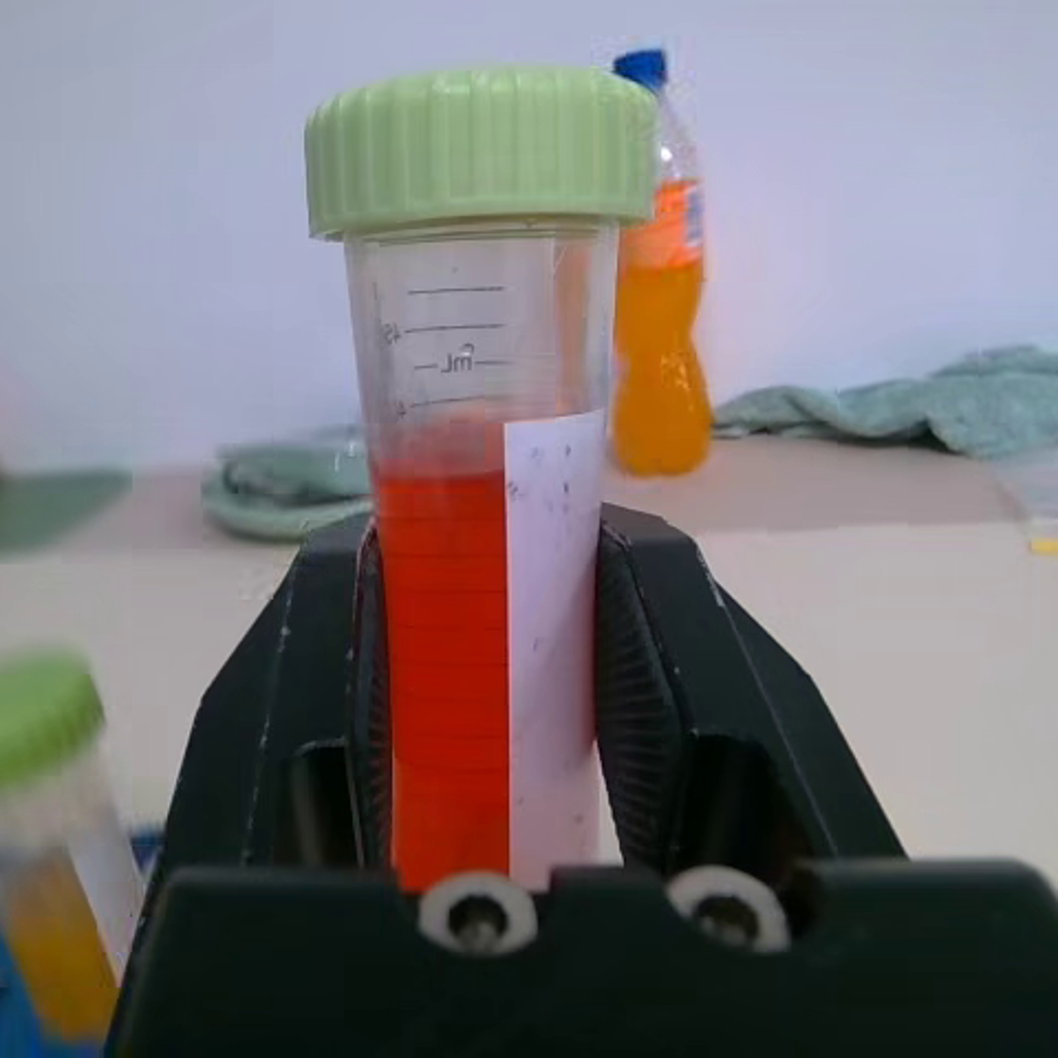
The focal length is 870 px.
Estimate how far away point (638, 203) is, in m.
0.08
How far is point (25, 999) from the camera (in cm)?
18.1
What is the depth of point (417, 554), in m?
0.08
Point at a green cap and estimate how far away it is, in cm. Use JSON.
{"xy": [499, 142], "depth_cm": 7.0}
